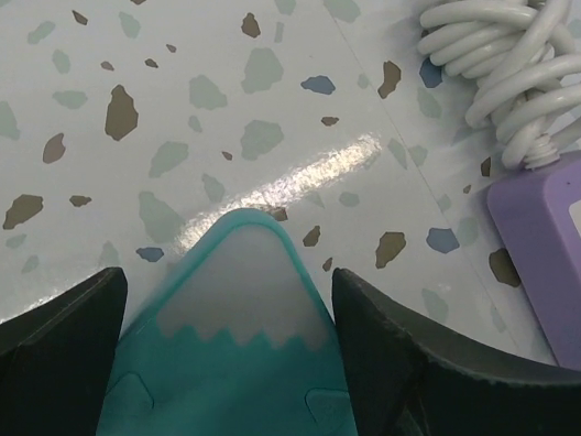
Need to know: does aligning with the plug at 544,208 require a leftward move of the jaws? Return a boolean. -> false
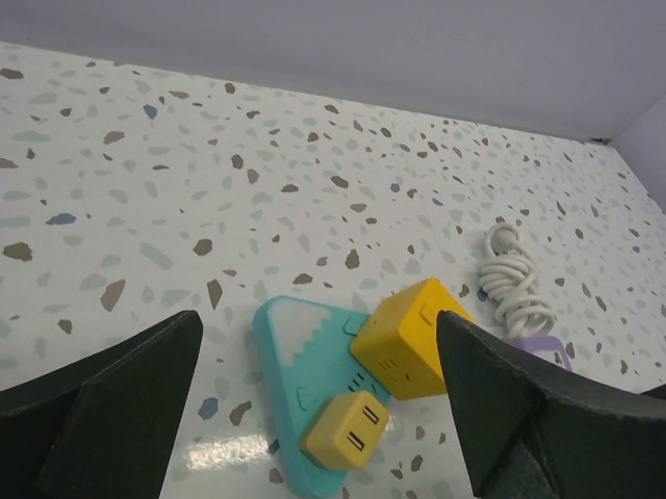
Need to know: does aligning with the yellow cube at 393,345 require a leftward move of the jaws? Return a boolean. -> false
